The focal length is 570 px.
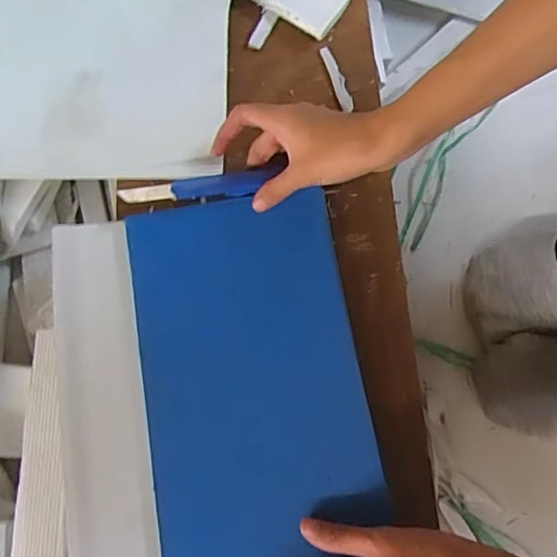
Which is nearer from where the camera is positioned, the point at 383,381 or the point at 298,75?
the point at 383,381

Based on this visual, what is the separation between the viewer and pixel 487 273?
0.483 metres

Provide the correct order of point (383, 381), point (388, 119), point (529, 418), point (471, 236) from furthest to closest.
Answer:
point (471, 236) > point (529, 418) > point (383, 381) > point (388, 119)

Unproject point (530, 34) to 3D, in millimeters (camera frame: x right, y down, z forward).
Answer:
(146, -141, 319)

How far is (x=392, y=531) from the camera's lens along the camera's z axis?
0.355 metres

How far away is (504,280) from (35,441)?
1.299ft

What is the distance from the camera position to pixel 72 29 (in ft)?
1.496

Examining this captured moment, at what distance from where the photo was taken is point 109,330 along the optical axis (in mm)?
430

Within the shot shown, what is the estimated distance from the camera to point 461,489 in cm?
45.8

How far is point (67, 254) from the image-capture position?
433 mm

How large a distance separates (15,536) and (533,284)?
0.443m

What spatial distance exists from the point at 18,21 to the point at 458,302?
43.7cm

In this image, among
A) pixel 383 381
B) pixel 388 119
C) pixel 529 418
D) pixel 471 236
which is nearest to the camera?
pixel 388 119

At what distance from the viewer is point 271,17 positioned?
0.483 meters

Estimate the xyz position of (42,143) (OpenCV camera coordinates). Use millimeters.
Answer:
(-184, -106, 443)

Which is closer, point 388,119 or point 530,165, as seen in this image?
point 388,119

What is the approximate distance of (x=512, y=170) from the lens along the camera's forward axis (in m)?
0.514

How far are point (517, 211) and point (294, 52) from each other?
0.798 ft

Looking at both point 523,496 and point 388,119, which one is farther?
point 523,496

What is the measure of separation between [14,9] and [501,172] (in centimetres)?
44.3

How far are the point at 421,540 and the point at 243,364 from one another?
167mm

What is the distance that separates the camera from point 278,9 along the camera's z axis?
0.477 m

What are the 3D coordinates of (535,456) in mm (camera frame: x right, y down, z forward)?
(206, 141, 460)
